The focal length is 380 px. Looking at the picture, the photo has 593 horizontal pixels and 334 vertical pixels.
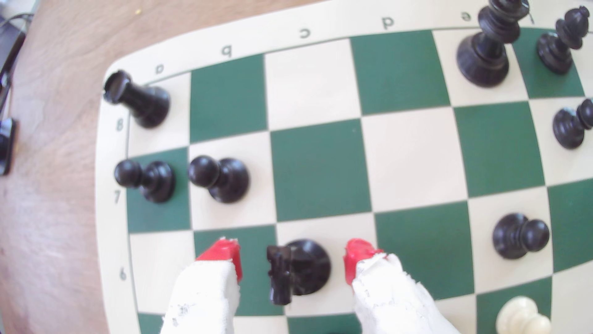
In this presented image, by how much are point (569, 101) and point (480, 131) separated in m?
0.05

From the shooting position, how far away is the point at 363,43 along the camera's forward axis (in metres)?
0.16

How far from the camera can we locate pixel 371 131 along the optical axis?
14.9 cm

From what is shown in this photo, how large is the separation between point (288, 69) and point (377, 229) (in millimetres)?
77

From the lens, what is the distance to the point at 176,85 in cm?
17.1

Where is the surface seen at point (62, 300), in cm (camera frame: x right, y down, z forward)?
(-15.0, 7.6, 16.8)

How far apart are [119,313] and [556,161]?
0.714ft

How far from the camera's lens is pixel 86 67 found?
0.627 feet

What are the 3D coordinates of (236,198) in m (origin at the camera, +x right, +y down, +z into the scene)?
(-0.030, 0.010, 0.152)

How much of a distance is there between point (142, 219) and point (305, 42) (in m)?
0.11

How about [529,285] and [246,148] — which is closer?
[529,285]

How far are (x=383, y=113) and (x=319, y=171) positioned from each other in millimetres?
35

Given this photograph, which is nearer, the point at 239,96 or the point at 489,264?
the point at 489,264

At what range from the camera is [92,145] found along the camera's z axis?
178 mm

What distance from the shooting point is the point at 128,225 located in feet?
0.54

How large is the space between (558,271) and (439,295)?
0.185ft

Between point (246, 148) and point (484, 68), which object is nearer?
point (484, 68)

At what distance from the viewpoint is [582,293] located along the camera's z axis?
0.385 feet

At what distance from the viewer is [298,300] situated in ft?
0.47

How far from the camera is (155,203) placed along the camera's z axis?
16.0 cm

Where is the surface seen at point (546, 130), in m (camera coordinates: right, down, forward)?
(0.101, -0.019, 0.134)
